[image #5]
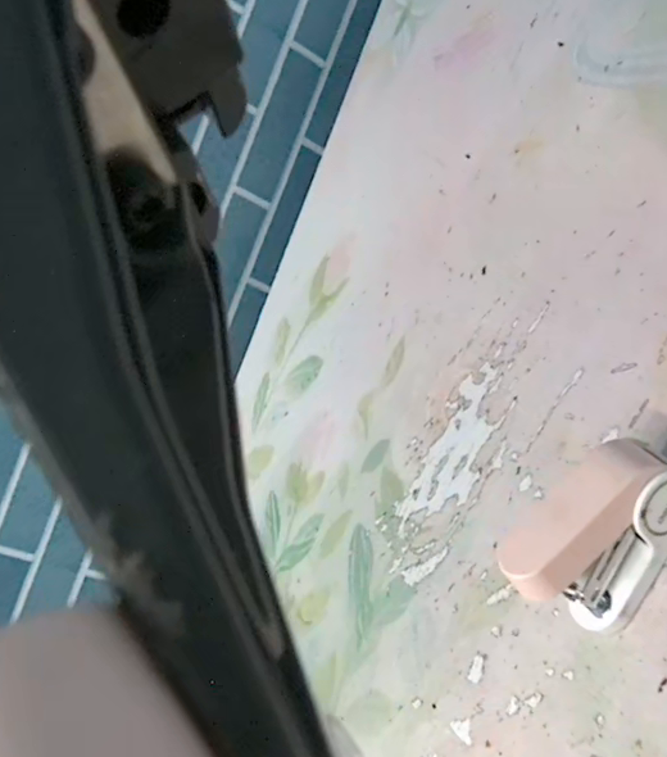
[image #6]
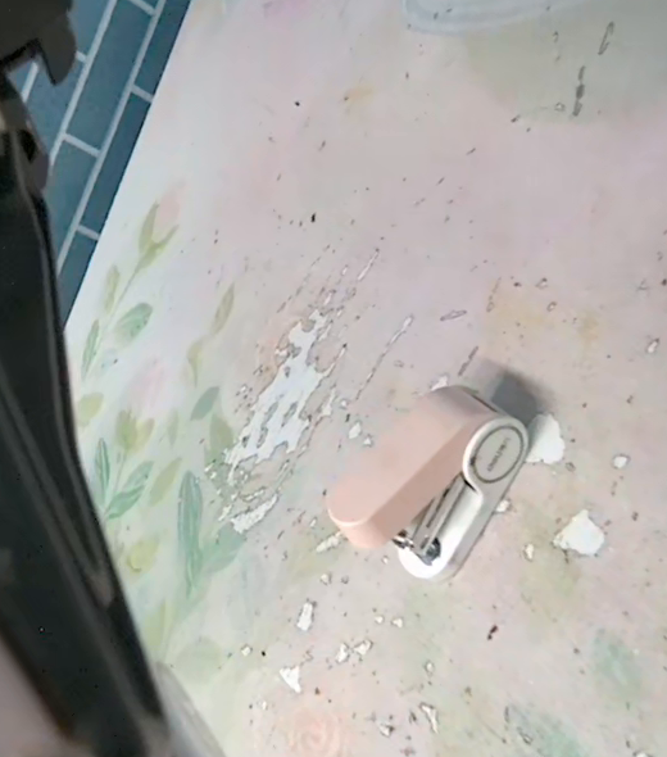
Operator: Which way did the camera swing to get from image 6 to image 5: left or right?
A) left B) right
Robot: A
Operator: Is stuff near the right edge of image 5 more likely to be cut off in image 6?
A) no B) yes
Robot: A
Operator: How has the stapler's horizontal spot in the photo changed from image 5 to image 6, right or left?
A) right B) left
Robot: B
